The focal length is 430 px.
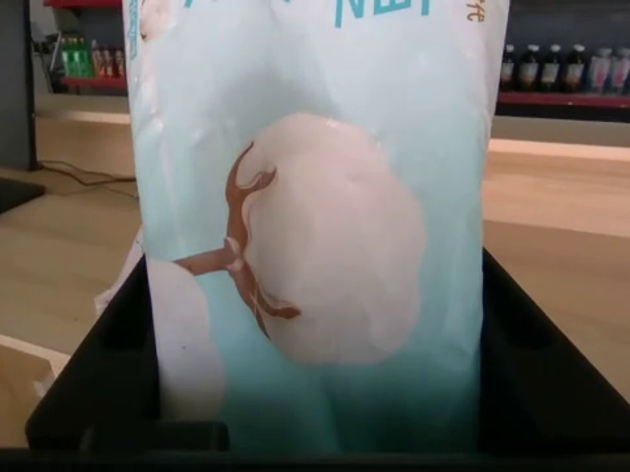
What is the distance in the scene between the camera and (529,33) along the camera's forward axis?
196.3 centimetres

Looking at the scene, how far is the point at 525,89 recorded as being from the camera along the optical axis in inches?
75.49

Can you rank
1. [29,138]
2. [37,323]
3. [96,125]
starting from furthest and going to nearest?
[96,125] > [29,138] > [37,323]

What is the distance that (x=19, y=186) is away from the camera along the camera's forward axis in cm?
83.4

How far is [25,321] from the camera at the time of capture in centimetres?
49.8

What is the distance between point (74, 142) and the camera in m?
0.877

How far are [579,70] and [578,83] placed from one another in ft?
0.175

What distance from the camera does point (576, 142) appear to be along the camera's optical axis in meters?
0.598

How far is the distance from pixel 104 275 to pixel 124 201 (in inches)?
9.87

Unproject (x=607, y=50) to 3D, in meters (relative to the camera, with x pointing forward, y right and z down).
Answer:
(1.787, 1.151, -0.737)

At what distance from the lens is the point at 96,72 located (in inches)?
94.73

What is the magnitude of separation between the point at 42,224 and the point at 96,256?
0.581 ft

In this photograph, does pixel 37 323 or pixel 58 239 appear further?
pixel 58 239

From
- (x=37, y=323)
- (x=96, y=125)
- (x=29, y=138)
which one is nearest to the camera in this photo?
(x=37, y=323)

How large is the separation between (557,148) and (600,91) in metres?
1.580

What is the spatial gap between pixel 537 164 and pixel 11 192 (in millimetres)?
954

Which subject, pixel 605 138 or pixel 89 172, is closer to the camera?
pixel 605 138

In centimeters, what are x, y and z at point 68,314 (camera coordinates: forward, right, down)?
(51.2, -31.1, 9.9)

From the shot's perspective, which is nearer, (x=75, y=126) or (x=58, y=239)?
(x=58, y=239)

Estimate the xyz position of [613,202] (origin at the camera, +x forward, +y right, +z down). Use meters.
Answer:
(0.650, 0.427, -0.048)

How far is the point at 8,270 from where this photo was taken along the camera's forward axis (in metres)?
0.593

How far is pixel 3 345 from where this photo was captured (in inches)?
18.42

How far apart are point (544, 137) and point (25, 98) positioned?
0.774 m
